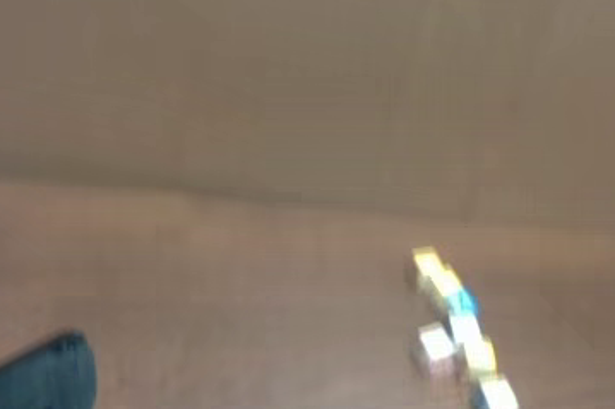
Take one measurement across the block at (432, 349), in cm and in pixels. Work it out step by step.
Physical size: about 4.8 cm
Opposite edges: (411, 349), (456, 349)
Size in pixels = 456 - 411 = 45 px
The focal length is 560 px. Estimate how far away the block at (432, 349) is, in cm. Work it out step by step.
Distance = focal length * physical size / size in pixels = 560 * 4.8 / 45 = 59.7 cm
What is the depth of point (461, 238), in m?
0.75
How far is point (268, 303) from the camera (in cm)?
59.3
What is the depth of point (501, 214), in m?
0.79
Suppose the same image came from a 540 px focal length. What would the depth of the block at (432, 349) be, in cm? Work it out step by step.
Distance = focal length * physical size / size in pixels = 540 * 4.8 / 45 = 57.6 cm
